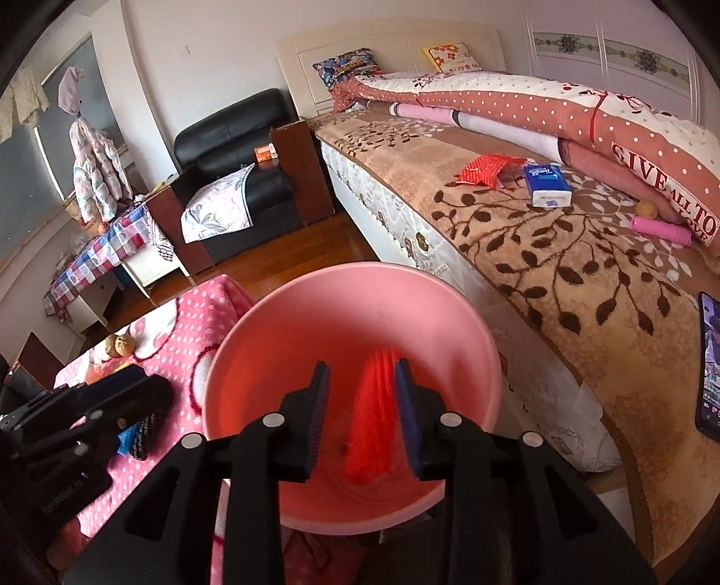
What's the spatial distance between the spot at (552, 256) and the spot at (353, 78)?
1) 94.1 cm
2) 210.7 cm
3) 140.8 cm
3) 140.8 cm

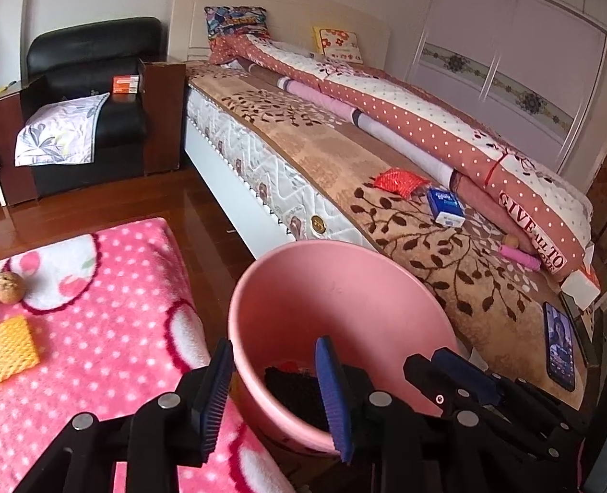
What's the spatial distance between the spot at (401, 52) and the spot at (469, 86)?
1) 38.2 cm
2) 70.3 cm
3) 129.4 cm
2) 70.3 cm

